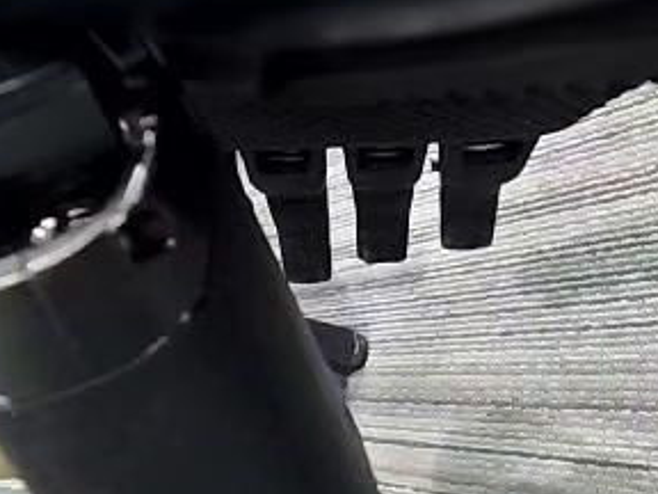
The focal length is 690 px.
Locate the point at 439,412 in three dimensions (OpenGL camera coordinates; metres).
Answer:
(0.099, -0.150, -0.618)

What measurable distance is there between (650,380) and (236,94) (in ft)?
1.65

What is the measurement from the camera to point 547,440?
534 millimetres

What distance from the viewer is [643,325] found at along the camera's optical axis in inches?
19.95

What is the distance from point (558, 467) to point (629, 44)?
20.51 inches

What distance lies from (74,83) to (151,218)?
0.46 inches

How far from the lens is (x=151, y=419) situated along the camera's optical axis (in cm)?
6.2

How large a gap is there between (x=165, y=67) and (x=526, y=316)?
55.1 cm

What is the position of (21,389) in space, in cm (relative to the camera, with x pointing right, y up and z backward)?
(-2.7, -1.3, -5.9)

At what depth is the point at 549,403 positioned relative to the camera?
21.29 inches

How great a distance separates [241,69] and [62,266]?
2.2 cm

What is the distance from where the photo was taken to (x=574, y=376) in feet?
1.75

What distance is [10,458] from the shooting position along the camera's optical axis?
0.07 metres

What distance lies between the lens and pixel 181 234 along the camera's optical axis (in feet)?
0.20

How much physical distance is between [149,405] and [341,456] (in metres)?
0.03

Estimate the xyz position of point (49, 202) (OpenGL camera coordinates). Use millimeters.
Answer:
(-24, 4, -60)

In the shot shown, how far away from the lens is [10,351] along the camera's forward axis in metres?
0.06

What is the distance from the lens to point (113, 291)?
0.186ft
